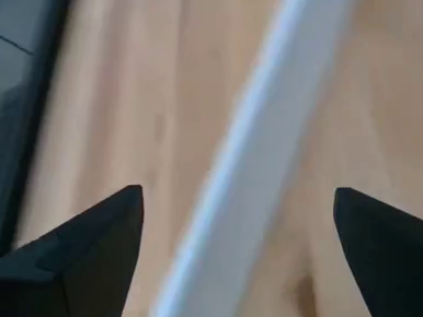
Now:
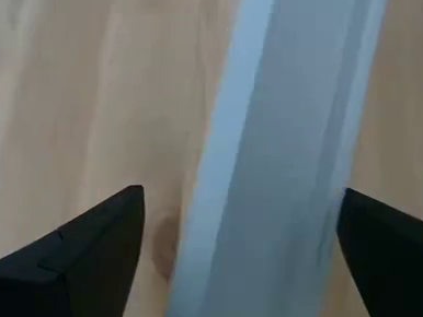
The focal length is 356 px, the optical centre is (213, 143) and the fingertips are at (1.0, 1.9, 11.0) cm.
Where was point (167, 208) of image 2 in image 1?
[302, 270]
